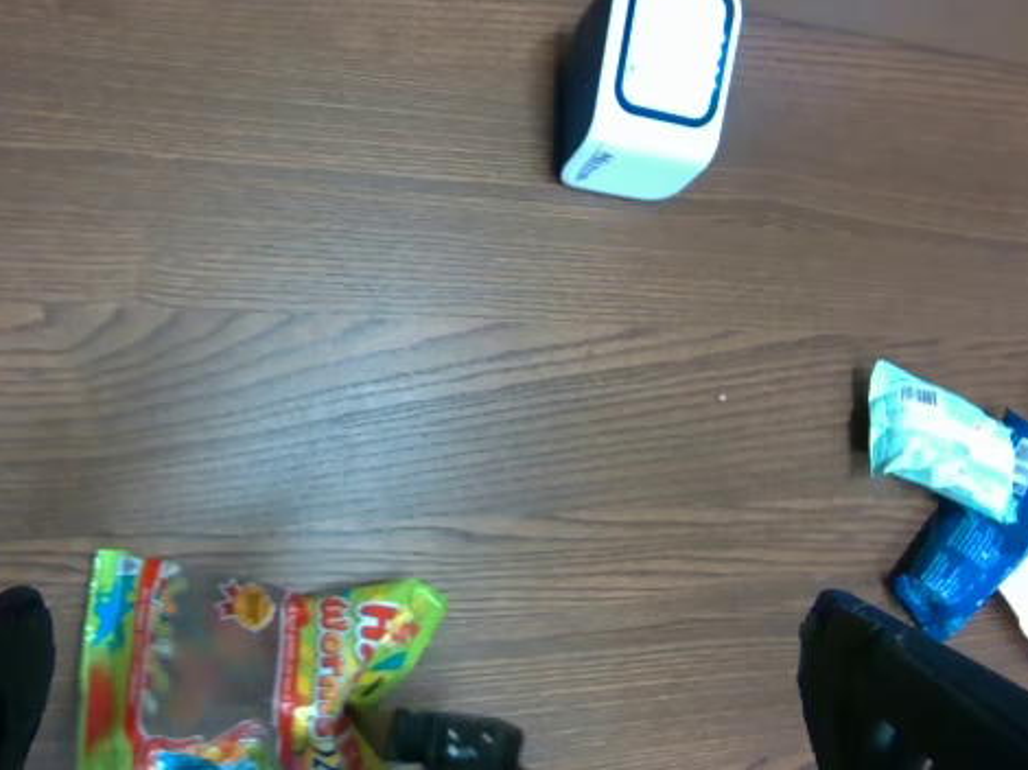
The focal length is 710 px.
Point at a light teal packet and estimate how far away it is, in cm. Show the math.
Location: (941, 445)
Opposite edges: (869, 413), (1014, 468)
Span in pixels = √((1014 - 869)² + (468 - 413)²) = 155 px
Actual span ≈ 11.5 cm
Depth = focal length × actual span / span in pixels = 710 × 11.5 / 155 = 52.7 cm
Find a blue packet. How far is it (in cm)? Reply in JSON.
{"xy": [974, 550], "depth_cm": 49.8}
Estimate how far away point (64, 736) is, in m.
0.348
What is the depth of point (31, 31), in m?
0.398
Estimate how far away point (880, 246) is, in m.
0.556
